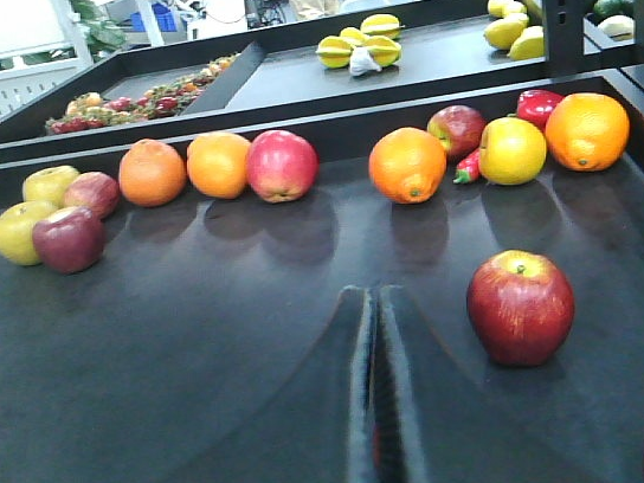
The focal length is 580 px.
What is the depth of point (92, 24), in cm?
240.5
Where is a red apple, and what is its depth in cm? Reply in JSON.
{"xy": [520, 296], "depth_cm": 42.0}
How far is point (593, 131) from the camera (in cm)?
67.5
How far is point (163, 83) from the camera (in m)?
1.579
